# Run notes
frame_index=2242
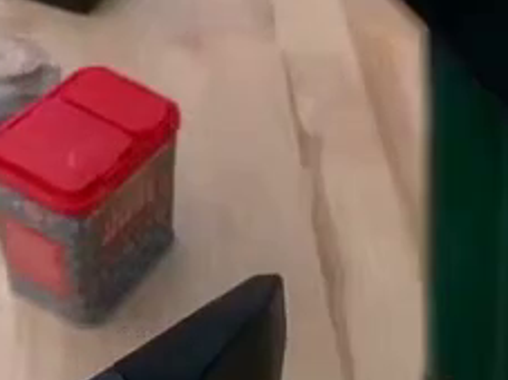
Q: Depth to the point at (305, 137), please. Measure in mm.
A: 399
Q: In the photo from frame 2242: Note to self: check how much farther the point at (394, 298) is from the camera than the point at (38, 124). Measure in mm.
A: 62
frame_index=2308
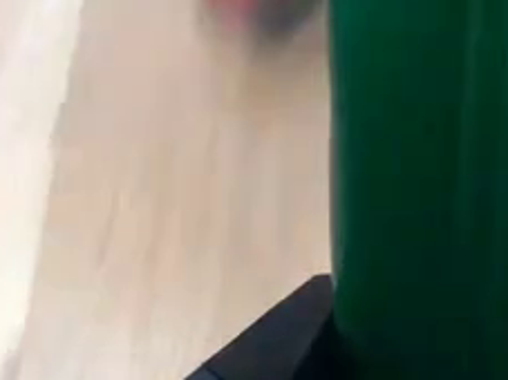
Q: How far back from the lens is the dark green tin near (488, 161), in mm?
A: 71
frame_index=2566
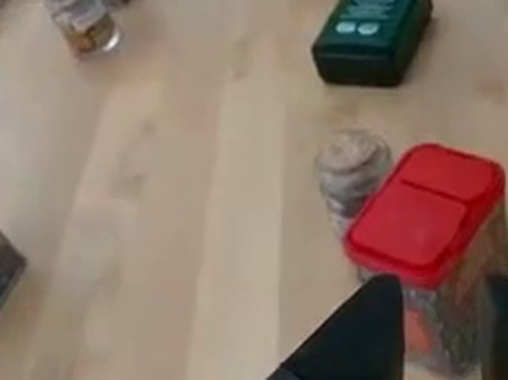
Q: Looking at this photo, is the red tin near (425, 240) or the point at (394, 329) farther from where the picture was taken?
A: red tin near (425, 240)
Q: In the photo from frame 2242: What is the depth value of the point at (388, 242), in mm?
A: 355
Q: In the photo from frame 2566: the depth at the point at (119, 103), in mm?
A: 550
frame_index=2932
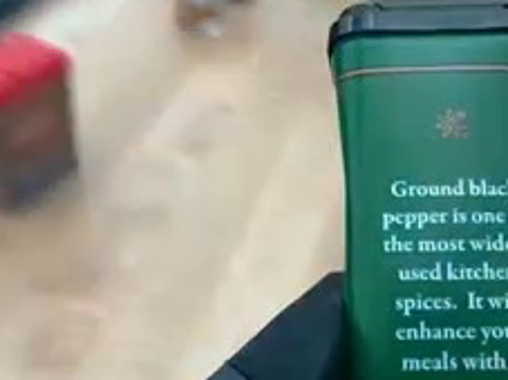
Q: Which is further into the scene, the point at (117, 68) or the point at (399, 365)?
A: point at (117, 68)
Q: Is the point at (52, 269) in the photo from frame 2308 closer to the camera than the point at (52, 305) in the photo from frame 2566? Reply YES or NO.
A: YES
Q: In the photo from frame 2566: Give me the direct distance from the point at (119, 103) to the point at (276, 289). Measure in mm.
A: 230
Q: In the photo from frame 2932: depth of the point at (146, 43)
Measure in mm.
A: 615
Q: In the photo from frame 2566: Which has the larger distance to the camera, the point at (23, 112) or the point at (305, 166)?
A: point at (23, 112)
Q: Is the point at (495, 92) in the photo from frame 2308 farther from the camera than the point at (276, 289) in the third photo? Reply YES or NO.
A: NO
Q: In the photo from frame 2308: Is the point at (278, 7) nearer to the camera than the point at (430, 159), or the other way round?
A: point at (430, 159)
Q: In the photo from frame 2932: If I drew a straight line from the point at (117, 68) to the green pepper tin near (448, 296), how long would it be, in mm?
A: 526
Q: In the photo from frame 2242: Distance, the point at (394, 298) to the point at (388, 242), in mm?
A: 33
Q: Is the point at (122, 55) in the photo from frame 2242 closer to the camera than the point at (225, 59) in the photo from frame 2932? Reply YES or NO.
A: YES
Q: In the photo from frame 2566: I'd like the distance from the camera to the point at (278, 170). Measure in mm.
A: 445
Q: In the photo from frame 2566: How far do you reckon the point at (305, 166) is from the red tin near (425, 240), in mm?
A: 178
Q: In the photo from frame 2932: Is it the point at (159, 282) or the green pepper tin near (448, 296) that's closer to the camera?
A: green pepper tin near (448, 296)
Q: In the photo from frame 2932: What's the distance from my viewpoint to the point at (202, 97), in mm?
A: 559
